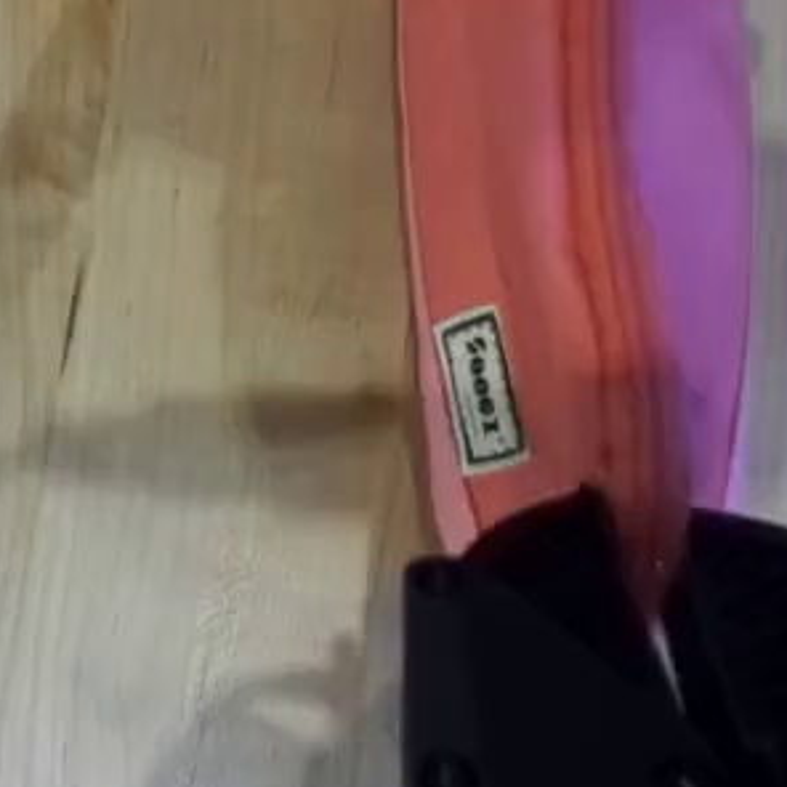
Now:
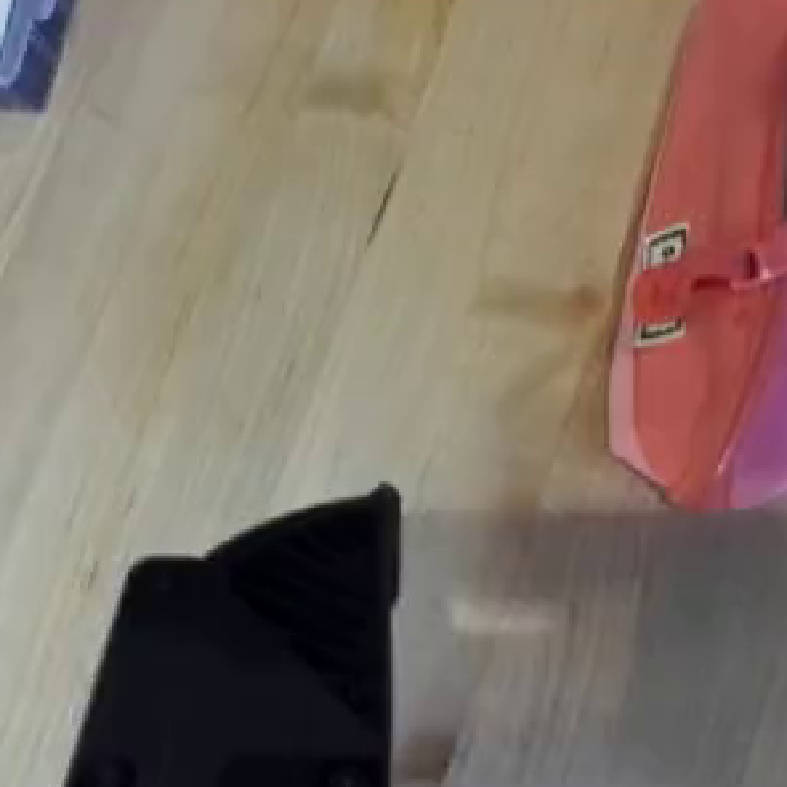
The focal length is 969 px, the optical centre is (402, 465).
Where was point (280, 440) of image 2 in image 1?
out of view
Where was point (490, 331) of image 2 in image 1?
[255, 467]
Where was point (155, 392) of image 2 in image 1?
out of view
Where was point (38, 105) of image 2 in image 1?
out of view
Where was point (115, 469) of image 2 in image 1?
out of view
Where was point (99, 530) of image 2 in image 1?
out of view
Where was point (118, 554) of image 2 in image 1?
out of view
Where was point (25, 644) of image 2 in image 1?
out of view
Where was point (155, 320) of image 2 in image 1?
out of view
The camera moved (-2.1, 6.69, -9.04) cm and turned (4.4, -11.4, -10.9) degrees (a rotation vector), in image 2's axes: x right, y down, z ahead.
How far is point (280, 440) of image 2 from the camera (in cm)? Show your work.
Same point in image 1: out of view, so can't triangulate
Depth ≈ 35.6 cm
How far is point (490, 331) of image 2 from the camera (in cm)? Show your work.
Same point in image 1: (255, 467)
Lens distortion: small
Corrected for the turn = (255, 467) rotated by (-4.4, 11.4, 10.9) degrees = (443, 532)
Parallax in y = 532 - 331 = 201 px
Pixels from centre = 532 - 465 = 67 px
Depth = (focal length * move down - pixels from centre * move ahead) / parallax = (969 * 6.69 - 67 * (-9.04)) / 201 = (6482.61 - (-605.68)) / 201 = 7088.29 / 201 = 35.3 cm
